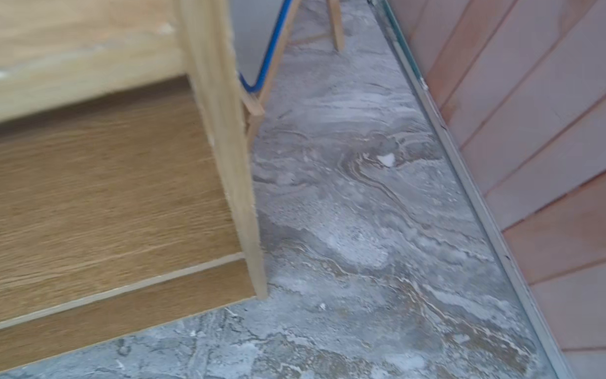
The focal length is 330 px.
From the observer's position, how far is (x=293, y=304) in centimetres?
35.8

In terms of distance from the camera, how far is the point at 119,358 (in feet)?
1.061

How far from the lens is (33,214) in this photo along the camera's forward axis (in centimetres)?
20.2

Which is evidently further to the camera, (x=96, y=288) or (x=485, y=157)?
(x=485, y=157)

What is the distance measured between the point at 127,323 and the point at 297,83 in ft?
1.220

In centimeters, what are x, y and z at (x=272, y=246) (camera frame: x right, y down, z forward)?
(-3.9, 6.4, 38.6)

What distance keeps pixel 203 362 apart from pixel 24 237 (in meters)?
0.208

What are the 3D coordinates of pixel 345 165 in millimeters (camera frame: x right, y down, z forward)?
(52, -28, 444)

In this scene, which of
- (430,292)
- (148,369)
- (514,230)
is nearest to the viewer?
(148,369)

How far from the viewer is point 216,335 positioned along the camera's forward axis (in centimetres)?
33.8

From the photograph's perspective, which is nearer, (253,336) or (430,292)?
(253,336)

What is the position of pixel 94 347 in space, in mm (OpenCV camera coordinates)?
(-227, 160, 325)

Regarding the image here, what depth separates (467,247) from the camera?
0.399 metres

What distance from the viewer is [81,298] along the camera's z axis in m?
0.184

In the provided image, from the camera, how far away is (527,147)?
397 mm

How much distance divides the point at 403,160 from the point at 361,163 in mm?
55

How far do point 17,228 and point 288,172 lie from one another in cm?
29.3

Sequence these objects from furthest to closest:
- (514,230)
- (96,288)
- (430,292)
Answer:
1. (514,230)
2. (430,292)
3. (96,288)

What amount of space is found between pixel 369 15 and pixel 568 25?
296 mm

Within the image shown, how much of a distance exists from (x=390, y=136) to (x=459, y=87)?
0.116 m

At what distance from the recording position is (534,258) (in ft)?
1.324

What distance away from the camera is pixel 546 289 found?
15.45 inches

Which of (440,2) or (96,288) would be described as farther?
(440,2)
